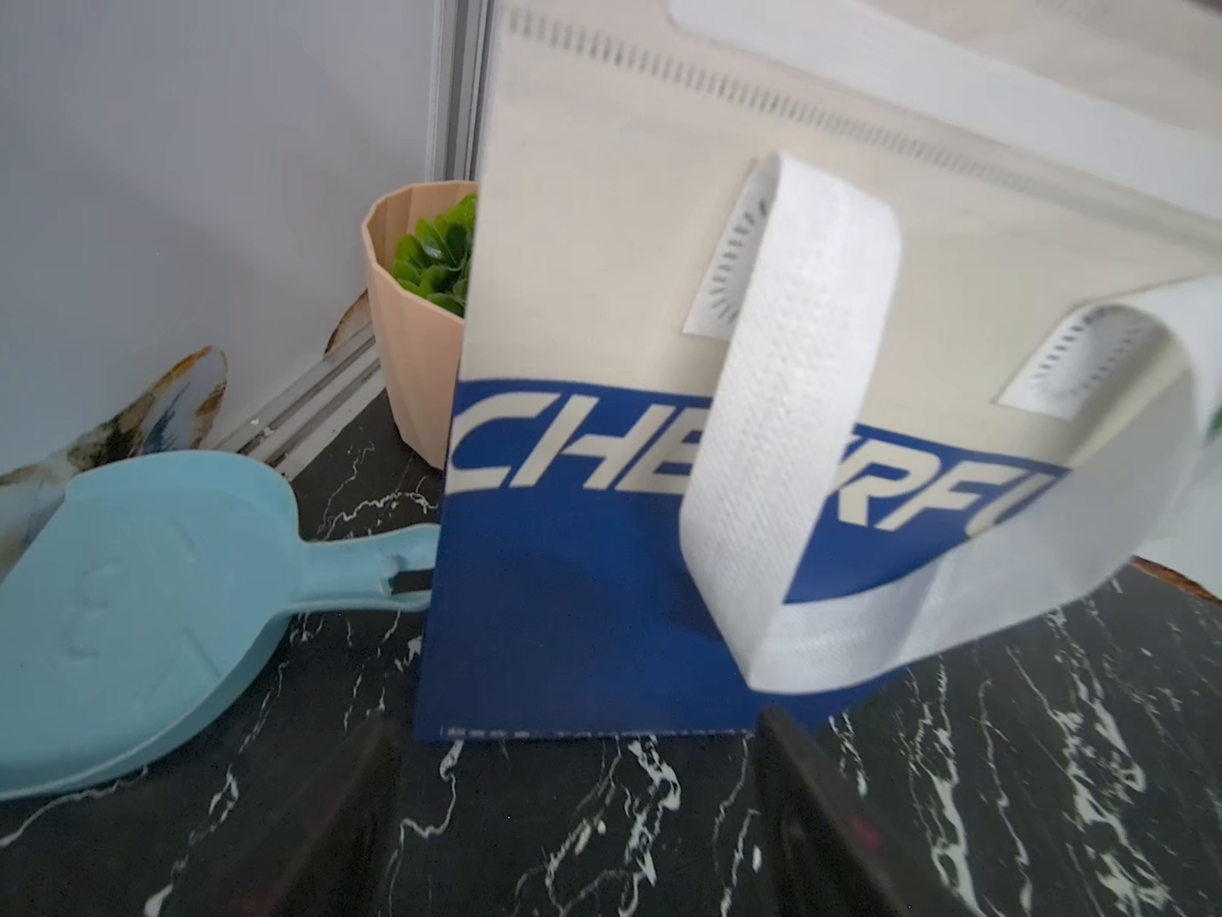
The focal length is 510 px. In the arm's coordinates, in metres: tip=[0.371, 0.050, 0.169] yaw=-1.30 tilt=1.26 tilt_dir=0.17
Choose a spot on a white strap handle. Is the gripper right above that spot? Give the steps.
White strap handle: at (817, 300)
Going straight down, the gripper lands at: (468, 868)
Gap right in the picture ≈ 0.018 m
Gap up in the picture ≈ 0.041 m
Picture right, in the arm's axes = (cos(yaw), sin(yaw)) = (cos(-1.30), sin(-1.30)) = (0.267, -0.964)
Picture up, in the arm's axes = (-sin(yaw), cos(yaw)) = (0.964, 0.267)
Move = gap right × picture right + gap up × picture up = 0.018 × (0.267, -0.964) + 0.041 × (0.964, 0.267) = (0.044, -0.006) m
New position = tip + move = (0.371, 0.050) + (0.044, -0.006) = (0.415, 0.044) m
Distance to move = √(0.044² + (-0.006)²) = 0.044 m
Lined up (within 0.02 m)? 0.044 ≥ 0.02, so no
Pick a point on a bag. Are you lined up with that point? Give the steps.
Bag: at (1031, 196)
Going straight down, the gripper lands at: (468, 868)
Gap right in the picture ≈ 0.059 m
Gap up in the picture ≈ 0.064 m
Picture right, in the arm's axes = (cos(yaw), sin(yaw)) = (cos(-1.30), sin(-1.30)) = (0.267, -0.964)
Picture up, in the arm's axes = (-sin(yaw), cos(yaw)) = (0.964, 0.267)
Move = gap right × picture right + gap up × picture up = 0.059 × (0.267, -0.964) + 0.064 × (0.964, 0.267) = (0.077, -0.040) m
New position = tip + move = (0.371, 0.050) + (0.077, -0.040) = (0.448, 0.010) m
Distance to move = √(0.077² + (-0.040)²) = 0.087 m
Lined up (within 0.02 m)? 0.087 ≥ 0.02, so no
